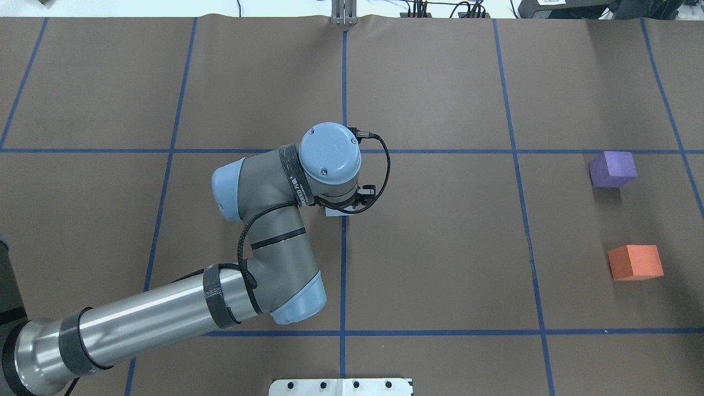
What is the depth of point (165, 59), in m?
0.983
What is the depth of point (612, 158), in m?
0.831
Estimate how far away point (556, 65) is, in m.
0.990
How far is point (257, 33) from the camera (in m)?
1.024
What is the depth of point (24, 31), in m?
1.007
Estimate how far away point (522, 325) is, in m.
0.764
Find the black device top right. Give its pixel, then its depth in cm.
(528, 9), 115.4 cm
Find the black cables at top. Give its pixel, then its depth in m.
(416, 9), 1.135 m
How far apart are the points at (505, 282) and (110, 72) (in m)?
1.067
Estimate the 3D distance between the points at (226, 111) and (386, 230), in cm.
48.3
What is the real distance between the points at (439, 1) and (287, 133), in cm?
69.2
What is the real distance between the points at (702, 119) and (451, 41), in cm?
63.9
